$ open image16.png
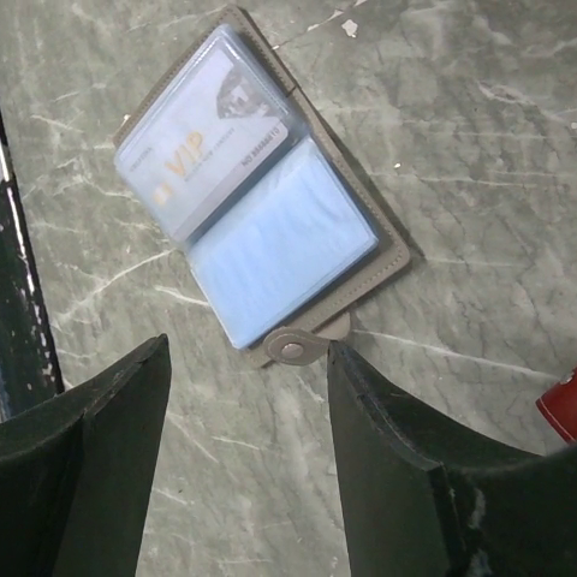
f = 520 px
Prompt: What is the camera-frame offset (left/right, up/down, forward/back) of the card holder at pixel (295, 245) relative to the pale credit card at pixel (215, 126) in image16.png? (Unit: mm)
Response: 39 mm right, 60 mm down, 12 mm back

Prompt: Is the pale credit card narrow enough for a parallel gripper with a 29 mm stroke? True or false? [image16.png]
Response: False

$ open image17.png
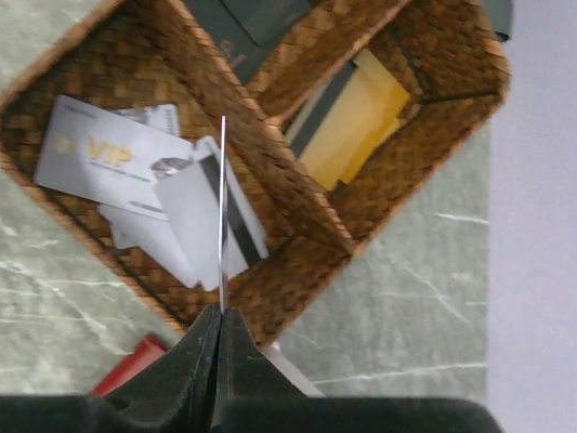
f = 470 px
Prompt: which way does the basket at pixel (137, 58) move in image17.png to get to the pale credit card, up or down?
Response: Down

